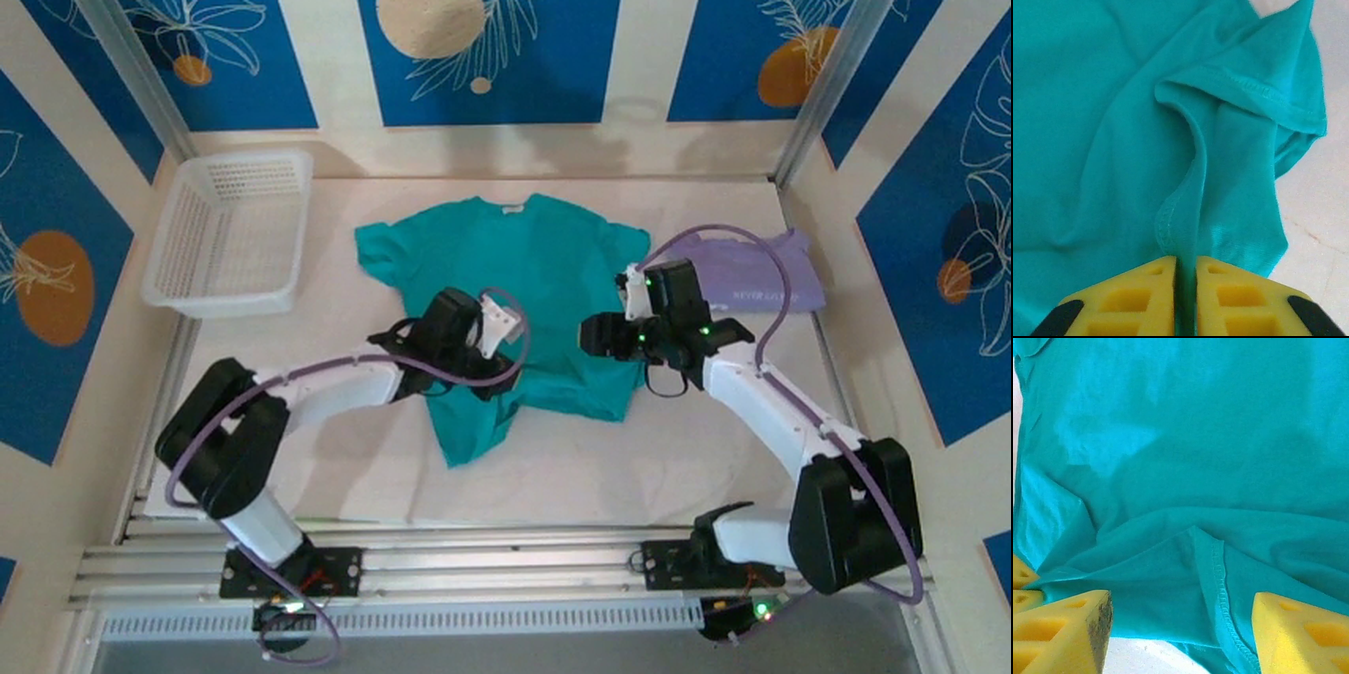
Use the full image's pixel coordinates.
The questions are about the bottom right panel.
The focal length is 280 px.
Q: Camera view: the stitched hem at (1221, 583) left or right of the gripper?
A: right
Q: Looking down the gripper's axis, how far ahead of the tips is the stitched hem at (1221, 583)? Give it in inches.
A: 2.6 inches
